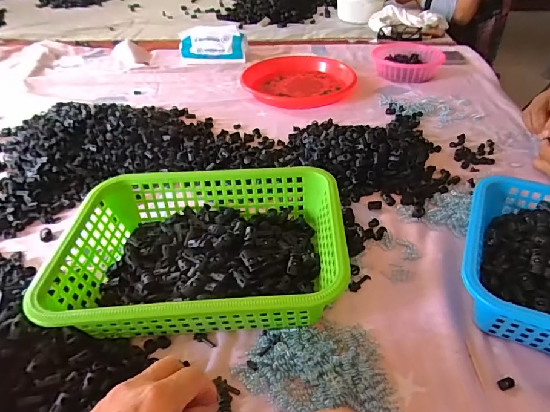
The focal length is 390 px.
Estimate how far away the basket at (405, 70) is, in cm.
93.0
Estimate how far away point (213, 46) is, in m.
0.942
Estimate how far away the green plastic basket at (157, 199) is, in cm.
44.5
